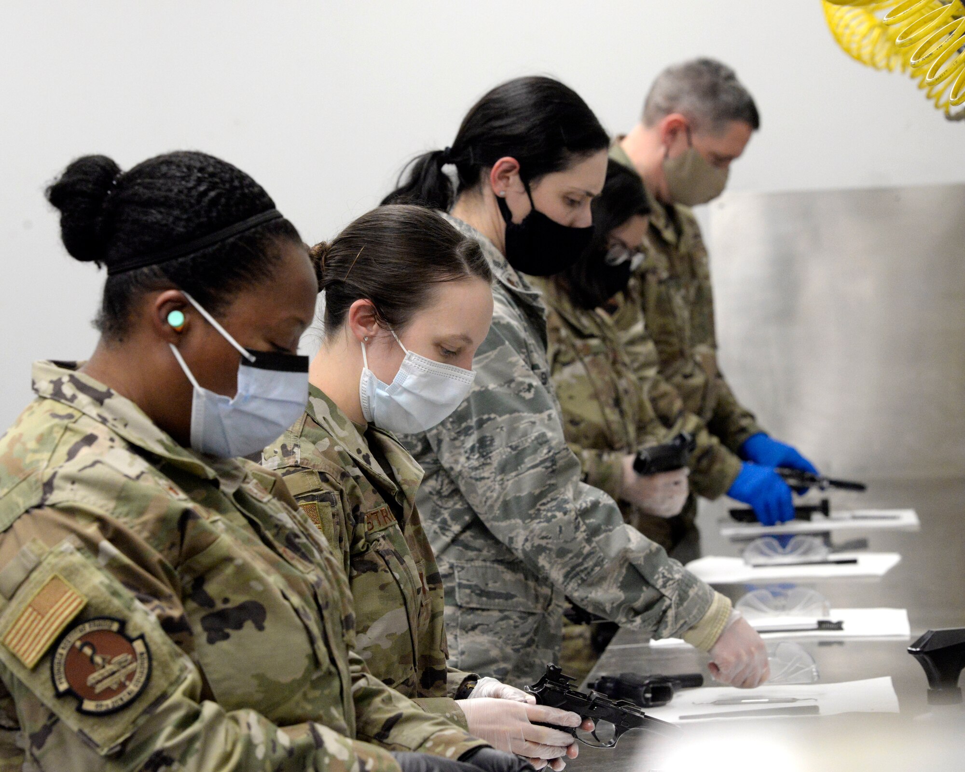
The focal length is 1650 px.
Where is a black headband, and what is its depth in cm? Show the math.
Location: (194, 244)
Opposite edges: (107, 273), (281, 213)
Apparent size = √((281 − 107)² + (273 − 213)²) = 184 px
True size ≈ 14.6 cm
Depth = focal length × true size ÷ apparent size = 1650 × 14.6 ÷ 184 = 130.9 cm
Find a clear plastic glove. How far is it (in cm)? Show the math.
Location: (739, 655)
Opposite edges: (732, 610), (745, 688)
Apparent size = √((745 − 732)² + (688 − 610)²) = 79 px
True size ≈ 8.7 cm
Depth = focal length × true size ÷ apparent size = 1650 × 8.7 ÷ 79 = 181.7 cm
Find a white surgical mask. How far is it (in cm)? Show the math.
Location: (251, 402)
Opposite edges: (191, 447), (305, 356)
Apparent size = √((305 − 191)² + (447 − 356)²) = 146 px
True size ≈ 11.9 cm
Depth = focal length × true size ÷ apparent size = 1650 × 11.9 ÷ 146 = 134.5 cm
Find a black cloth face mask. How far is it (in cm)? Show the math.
Location: (541, 241)
Opposite edges: (499, 210), (579, 256)
Apparent size = √((579 − 499)² + (256 − 210)²) = 92 px
True size ≈ 11.2 cm
Depth = focal length × true size ÷ apparent size = 1650 × 11.2 ÷ 92 = 200.9 cm
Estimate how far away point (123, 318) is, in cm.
132.3
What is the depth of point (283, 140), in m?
3.430
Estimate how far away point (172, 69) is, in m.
3.358
